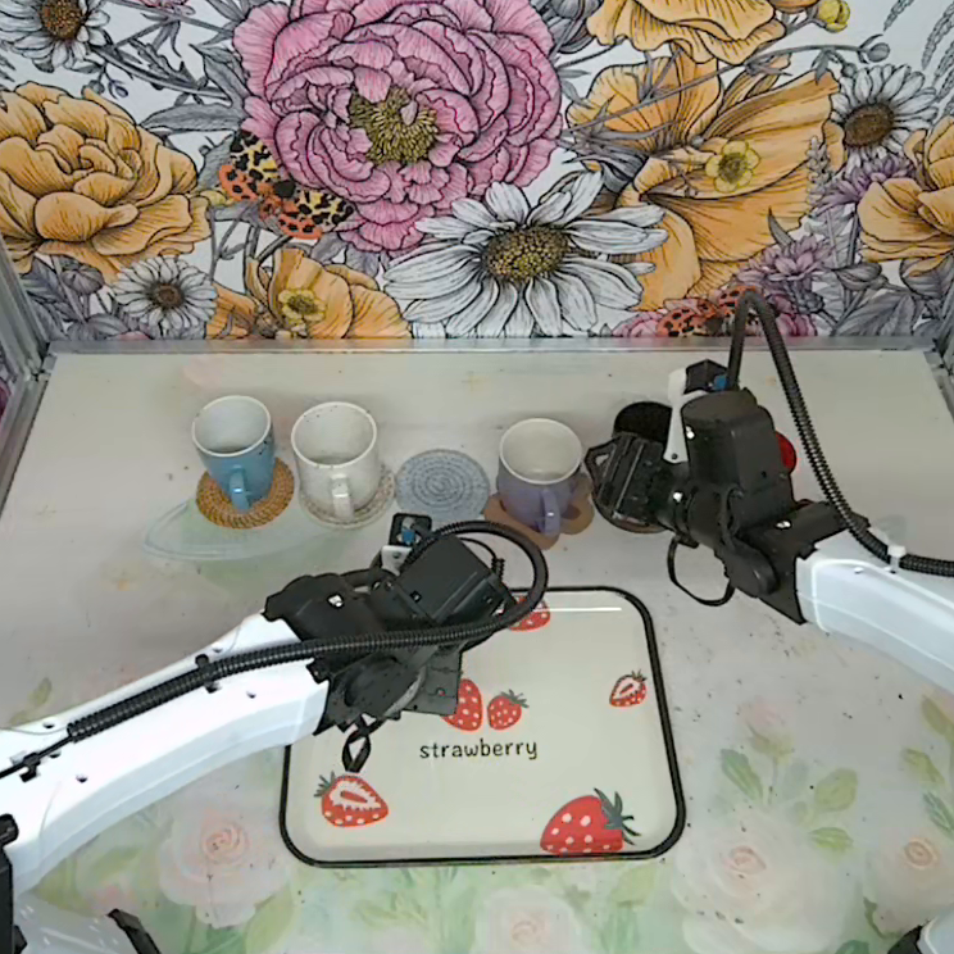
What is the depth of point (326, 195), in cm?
112.2
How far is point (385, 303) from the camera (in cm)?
124.4
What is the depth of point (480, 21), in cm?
96.9
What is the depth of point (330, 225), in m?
1.16
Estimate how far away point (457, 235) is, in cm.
116.4
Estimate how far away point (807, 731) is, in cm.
93.8
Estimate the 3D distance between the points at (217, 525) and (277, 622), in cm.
53.2
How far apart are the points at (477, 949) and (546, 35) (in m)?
0.85
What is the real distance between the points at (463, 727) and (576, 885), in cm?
16.9
